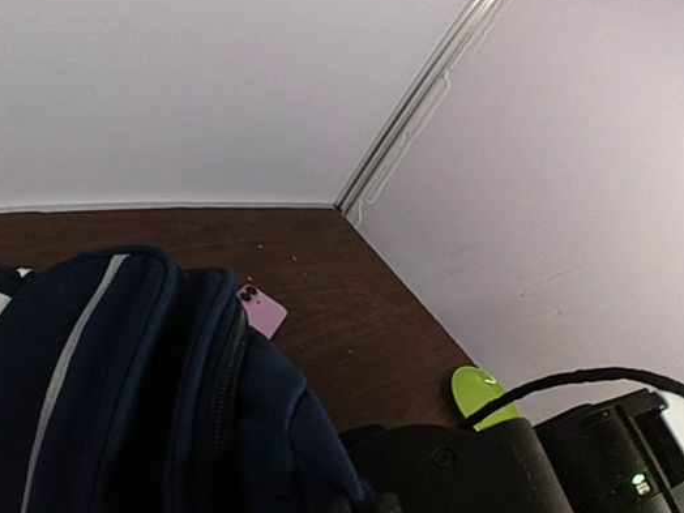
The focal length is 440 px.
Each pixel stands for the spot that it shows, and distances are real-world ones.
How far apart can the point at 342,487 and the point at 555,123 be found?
75.7 centimetres

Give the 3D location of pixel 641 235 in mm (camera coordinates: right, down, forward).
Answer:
(485, -42, 600)

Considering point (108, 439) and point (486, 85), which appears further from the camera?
point (486, 85)

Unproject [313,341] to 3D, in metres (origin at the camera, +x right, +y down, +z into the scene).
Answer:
(-0.038, 0.113, 0.577)

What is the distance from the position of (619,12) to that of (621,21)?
0.061 feet

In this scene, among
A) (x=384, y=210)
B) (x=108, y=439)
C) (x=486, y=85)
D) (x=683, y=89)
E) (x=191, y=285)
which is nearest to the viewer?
(x=108, y=439)

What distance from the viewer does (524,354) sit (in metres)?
0.745

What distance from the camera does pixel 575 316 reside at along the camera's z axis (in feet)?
2.238

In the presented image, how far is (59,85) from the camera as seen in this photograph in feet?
1.377

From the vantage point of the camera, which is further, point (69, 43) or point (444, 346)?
point (444, 346)

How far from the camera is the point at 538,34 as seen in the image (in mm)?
681

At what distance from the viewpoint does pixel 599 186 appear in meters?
0.643

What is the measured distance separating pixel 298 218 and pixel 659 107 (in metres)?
0.666

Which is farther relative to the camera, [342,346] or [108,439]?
[342,346]

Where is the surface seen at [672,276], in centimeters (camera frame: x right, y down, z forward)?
(53.1, 2.3, 56.8)

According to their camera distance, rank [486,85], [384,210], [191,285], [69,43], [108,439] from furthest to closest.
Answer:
1. [384,210]
2. [486,85]
3. [69,43]
4. [191,285]
5. [108,439]

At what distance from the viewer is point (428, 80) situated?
821 mm

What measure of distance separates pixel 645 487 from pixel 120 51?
0.604m

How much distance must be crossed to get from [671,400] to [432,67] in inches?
30.88

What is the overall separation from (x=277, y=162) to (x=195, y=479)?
69.6 cm

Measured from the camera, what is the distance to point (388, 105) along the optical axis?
0.834 metres

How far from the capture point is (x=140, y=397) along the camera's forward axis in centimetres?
12.0

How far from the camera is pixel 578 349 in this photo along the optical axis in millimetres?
677
